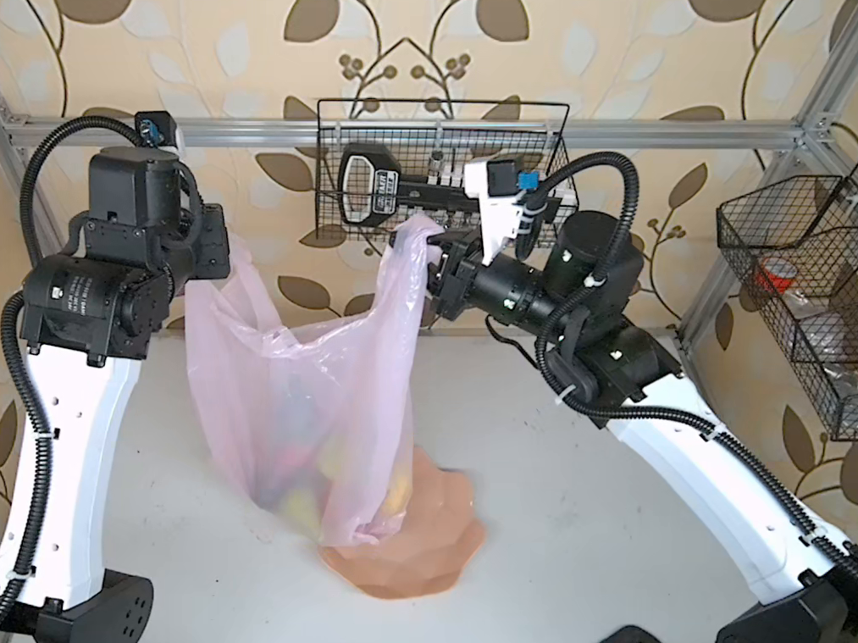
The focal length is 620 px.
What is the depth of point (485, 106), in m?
0.92
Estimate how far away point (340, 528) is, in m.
0.74
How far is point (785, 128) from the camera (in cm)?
92.7
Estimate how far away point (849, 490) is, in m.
0.88
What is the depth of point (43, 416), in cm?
42.3
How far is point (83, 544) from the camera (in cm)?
44.1
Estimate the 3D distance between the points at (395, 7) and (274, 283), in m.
0.51
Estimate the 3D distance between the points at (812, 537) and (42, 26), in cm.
103.6
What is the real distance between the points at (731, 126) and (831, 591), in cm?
76.9
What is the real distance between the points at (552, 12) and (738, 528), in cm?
69.6
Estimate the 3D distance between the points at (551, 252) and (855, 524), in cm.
69.2
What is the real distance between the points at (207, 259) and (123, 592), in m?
0.30
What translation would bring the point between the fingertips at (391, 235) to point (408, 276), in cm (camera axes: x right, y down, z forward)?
1.5, 4.6, -2.2
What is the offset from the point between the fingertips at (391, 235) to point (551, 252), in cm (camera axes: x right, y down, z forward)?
12.8, 4.2, -10.6
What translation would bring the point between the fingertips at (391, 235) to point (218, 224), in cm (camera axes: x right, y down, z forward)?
-16.3, 0.5, -5.7
